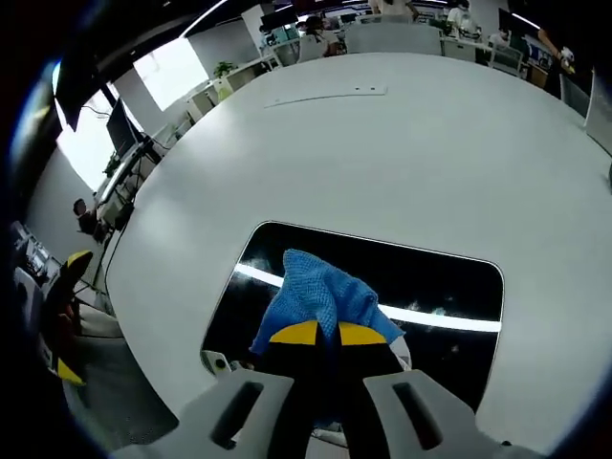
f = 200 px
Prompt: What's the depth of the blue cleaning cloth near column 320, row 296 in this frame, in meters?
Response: About 0.109 meters from the camera.

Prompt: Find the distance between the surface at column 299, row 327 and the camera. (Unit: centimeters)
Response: 9.6 centimeters from the camera.

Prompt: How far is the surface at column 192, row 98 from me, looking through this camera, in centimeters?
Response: I'd estimate 311.1 centimeters.

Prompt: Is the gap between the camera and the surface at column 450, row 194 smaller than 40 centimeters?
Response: yes

